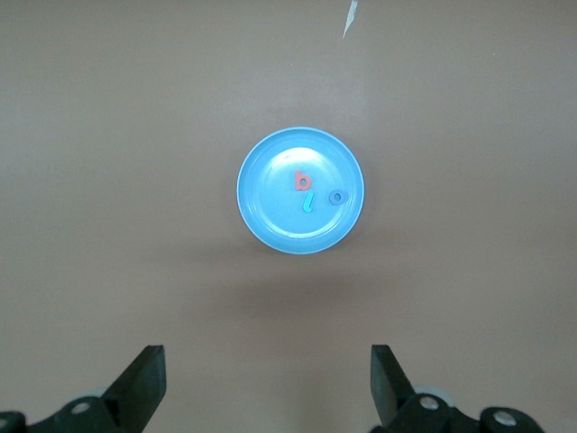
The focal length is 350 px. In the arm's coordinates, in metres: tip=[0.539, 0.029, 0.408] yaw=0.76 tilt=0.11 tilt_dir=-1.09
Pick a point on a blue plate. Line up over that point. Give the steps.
Blue plate: pixel (301, 185)
Where the gripper would land: (292, 210)
Gap right in the picture ≈ 0.016 m
Gap up in the picture ≈ 0.040 m
Picture right, in the arm's axes = (cos(yaw), sin(yaw)) = (cos(0.76), sin(0.76)) = (0.725, 0.689)
Picture up, in the arm's axes = (-sin(yaw), cos(yaw)) = (-0.689, 0.725)
Move = gap right · picture right + gap up · picture up = 0.016 · (0.725, 0.689) + 0.040 · (-0.689, 0.725) = (-0.016, 0.040) m
Target = tip + move = (0.539, 0.029) + (-0.016, 0.040) = (0.523, 0.069) m
Distance to move = √((-0.016)² + 0.040²) = 0.043 m
Lined up before the move (within 0.02 m)? 0.043 ≥ 0.02, so no
